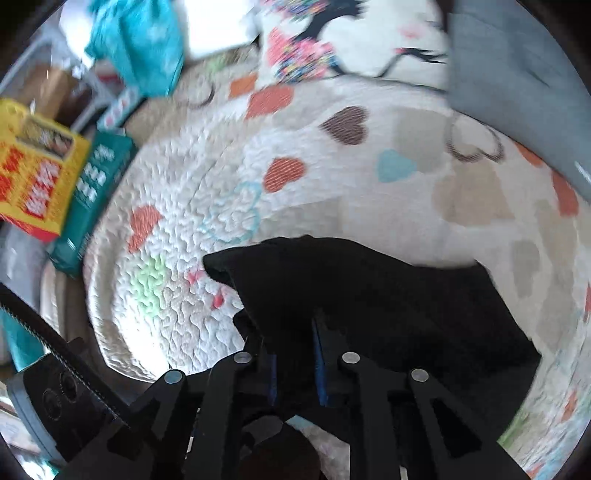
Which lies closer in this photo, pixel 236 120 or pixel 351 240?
pixel 351 240

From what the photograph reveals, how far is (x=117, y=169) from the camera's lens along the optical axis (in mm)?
339

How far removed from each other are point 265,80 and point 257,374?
499 millimetres

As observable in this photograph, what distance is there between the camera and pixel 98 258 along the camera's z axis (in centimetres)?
30.4

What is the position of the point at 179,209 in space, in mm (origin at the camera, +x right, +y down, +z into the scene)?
(-182, -72, 332)

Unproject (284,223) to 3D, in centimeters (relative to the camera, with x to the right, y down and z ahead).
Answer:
(-1.0, -3.8, 28.1)

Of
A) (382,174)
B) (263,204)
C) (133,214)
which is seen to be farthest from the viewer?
(133,214)

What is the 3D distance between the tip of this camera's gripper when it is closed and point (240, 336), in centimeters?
14.5

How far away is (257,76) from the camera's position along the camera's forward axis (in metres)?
0.382

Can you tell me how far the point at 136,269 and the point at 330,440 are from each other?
38.3 centimetres

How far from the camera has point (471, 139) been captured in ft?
0.741

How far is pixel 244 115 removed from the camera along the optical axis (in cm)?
35.7

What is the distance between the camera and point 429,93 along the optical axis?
261 mm

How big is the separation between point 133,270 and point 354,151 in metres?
0.401

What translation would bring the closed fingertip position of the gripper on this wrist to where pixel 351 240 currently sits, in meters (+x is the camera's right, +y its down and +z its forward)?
(0.060, -0.050, 0.098)

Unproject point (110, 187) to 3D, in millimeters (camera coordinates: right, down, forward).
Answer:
(-369, -135, 338)

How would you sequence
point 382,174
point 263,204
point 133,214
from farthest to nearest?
1. point 133,214
2. point 263,204
3. point 382,174

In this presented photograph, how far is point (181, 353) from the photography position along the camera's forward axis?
0.874 feet

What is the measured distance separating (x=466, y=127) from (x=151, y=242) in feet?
1.785

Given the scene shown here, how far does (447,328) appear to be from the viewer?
0.556ft

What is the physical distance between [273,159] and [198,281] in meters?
0.204

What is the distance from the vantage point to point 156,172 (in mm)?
340

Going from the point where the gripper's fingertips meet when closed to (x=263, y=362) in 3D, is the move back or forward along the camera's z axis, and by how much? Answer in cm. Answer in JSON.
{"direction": "back", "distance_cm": 4.7}

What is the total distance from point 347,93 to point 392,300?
33.6cm

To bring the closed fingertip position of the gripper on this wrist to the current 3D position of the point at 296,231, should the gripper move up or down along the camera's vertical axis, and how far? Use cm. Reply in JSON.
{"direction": "up", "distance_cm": 6.4}

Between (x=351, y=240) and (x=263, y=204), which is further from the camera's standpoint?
(x=263, y=204)

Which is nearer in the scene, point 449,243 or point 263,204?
point 449,243
